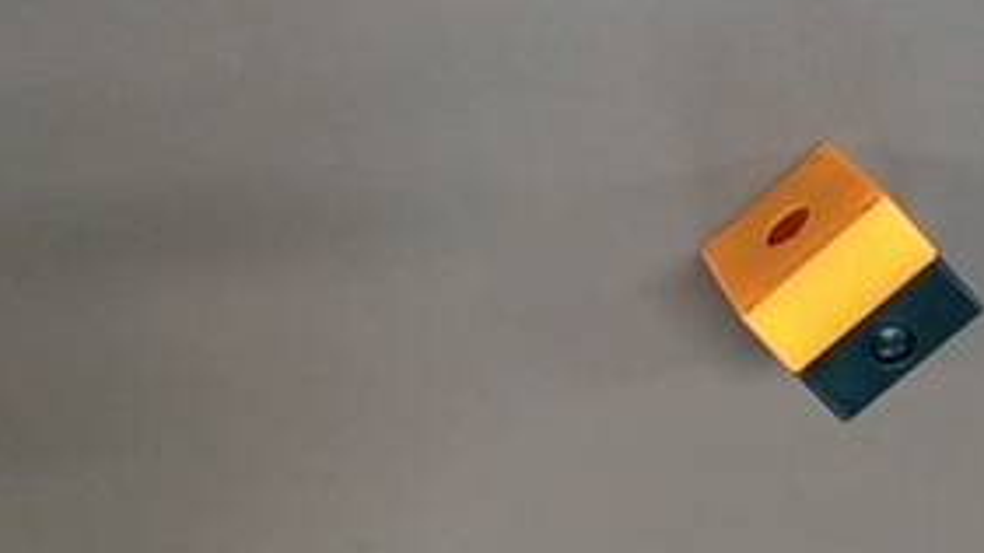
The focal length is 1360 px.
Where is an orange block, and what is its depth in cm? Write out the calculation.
Pixel: (817, 246)
Opposite edges: (742, 319), (888, 193)
Size in pixels = √((888 − 742)² + (319 − 193)²) = 193 px
True size ≈ 7.2 cm
Distance from the camera = focal length × true size / size in pixels = 1360 × 7.2 / 193 = 50.7 cm
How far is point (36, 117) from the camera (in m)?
0.556
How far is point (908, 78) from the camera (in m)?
0.569
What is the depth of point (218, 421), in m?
0.604
